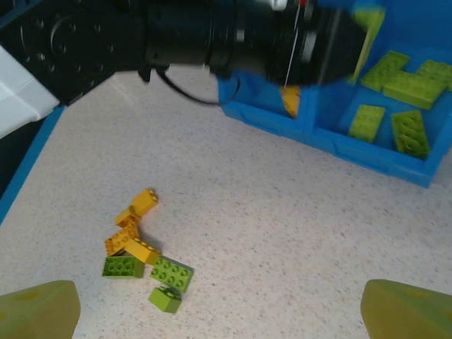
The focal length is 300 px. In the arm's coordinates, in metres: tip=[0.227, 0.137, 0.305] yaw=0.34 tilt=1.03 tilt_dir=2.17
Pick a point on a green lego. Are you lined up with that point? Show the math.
Green lego: pixel (167, 272)
Going straight down, the gripper lands at: (323, 335)
Error right in the picture ≈ -0.203 m
Error up in the picture ≈ 0.088 m
Picture right, in the arm's axes = (cos(yaw), sin(yaw)) = (cos(0.34), sin(0.34)) = (0.943, 0.333)
Picture up, in the arm's axes = (-sin(yaw), cos(yaw)) = (-0.333, 0.943)
Move = error right · picture right + error up · picture up = -0.203 · (0.943, 0.333) + 0.088 · (-0.333, 0.943) = (-0.221, 0.015) m
New position = tip + move = (0.227, 0.137) + (-0.221, 0.015) = (0.006, 0.152) m
Distance to move = √((-0.221)² + 0.015²) = 0.222 m
Lined up (within 0.02 m)? 0.222 ≥ 0.02, so no
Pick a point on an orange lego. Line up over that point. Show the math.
Orange lego: pixel (145, 253)
Going straight down, the gripper lands at: (323, 335)
Error right in the picture ≈ -0.227 m
Error up in the picture ≈ 0.113 m
Picture right, in the arm's axes = (cos(yaw), sin(yaw)) = (cos(0.34), sin(0.34)) = (0.943, 0.333)
Picture up, in the arm's axes = (-sin(yaw), cos(yaw)) = (-0.333, 0.943)
Move = error right · picture right + error up · picture up = -0.227 · (0.943, 0.333) + 0.113 · (-0.333, 0.943) = (-0.252, 0.031) m
New position = tip + move = (0.227, 0.137) + (-0.252, 0.031) = (-0.025, 0.168) m
Distance to move = √((-0.252)² + 0.031²) = 0.254 m
Already lined up (within 0.02 m)? 0.254 ≥ 0.02, so no
